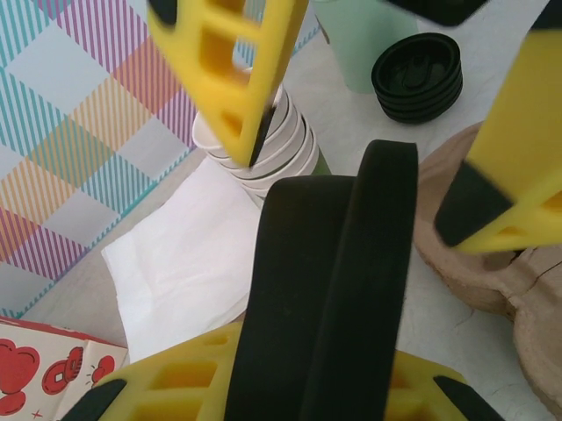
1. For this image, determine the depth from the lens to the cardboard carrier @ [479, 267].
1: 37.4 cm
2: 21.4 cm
2
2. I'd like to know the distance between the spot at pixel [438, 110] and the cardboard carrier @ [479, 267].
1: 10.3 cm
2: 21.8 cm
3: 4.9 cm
2
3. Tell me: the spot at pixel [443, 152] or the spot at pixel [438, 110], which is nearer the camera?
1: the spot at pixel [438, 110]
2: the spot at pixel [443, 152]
2
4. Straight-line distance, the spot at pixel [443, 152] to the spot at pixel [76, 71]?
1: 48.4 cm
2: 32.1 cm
1
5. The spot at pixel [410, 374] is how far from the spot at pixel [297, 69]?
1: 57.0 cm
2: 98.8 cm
1
